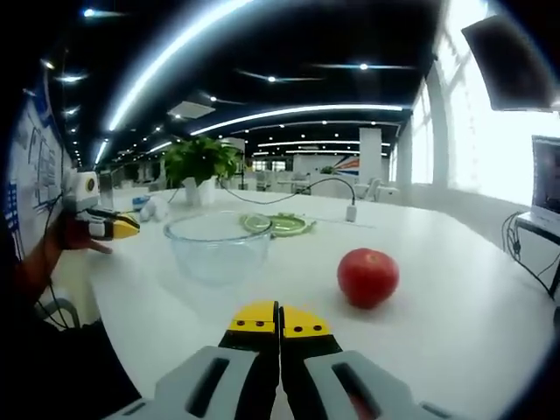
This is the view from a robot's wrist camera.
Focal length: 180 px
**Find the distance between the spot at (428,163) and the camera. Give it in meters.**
2.23 m

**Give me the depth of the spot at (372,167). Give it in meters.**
4.72 m

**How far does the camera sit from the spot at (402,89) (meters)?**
2.64 m

